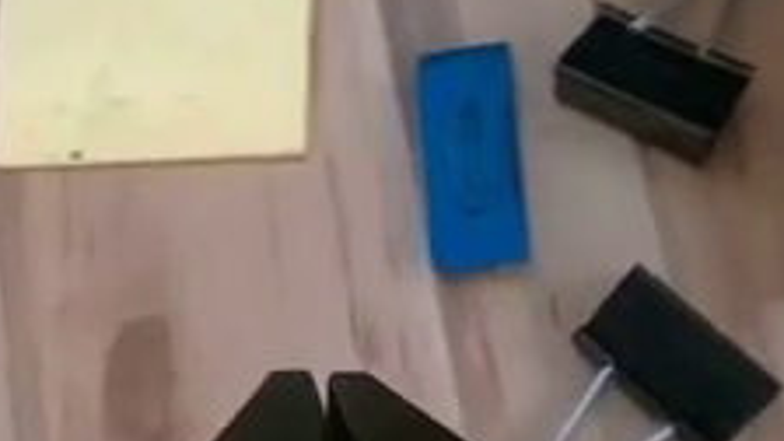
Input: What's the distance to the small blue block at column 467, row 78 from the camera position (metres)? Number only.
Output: 0.234
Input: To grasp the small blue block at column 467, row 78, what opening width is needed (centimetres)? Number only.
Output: 1.9
